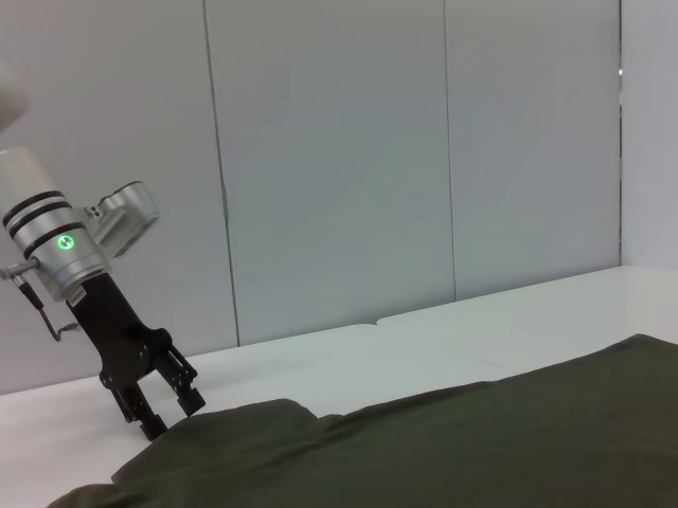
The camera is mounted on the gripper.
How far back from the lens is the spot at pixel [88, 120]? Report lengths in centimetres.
79.8
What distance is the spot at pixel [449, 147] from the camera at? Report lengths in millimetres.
1039
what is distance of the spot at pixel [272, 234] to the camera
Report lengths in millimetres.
925
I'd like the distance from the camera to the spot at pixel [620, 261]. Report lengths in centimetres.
124.5
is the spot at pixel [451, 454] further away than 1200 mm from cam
No
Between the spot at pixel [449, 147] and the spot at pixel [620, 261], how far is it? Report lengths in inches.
17.9
